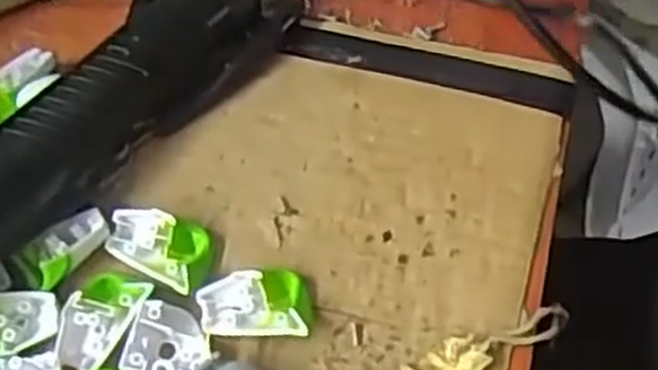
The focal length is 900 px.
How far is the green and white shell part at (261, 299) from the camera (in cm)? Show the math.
Opposite edges: (195, 301), (313, 301)
Actual size ≈ 4.8 cm
Size in the image = 313 − 195 = 118 px
Depth = focal length × actual size ÷ size in the image = 900 × 4.8 ÷ 118 = 36.6 cm
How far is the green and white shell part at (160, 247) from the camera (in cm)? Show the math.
Opposite edges: (110, 219), (212, 268)
Actual size ≈ 4.7 cm
Size in the image = √((212 − 110)² + (268 − 219)²) = 113 px
Depth = focal length × actual size ÷ size in the image = 900 × 4.7 ÷ 113 = 37.4 cm
